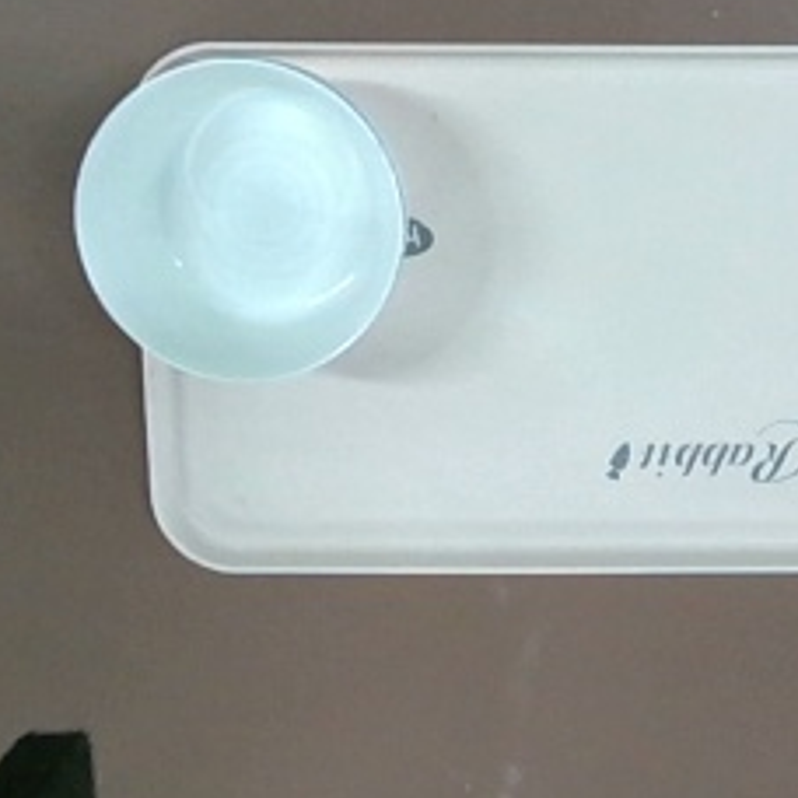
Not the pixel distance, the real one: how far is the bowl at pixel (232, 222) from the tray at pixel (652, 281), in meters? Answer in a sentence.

The tray at pixel (652, 281) lies at a distance from the bowl at pixel (232, 222) of about 0.169m.

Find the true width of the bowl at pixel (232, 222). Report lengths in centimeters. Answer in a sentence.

The bowl at pixel (232, 222) is approximately 12.2cm in width.

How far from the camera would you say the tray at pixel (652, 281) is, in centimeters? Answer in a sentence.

From the viewpoint of this photo, the tray at pixel (652, 281) is 55.7cm away.

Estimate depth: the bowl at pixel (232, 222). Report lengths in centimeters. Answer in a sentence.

The bowl at pixel (232, 222) sits 53.1cm from the camera.

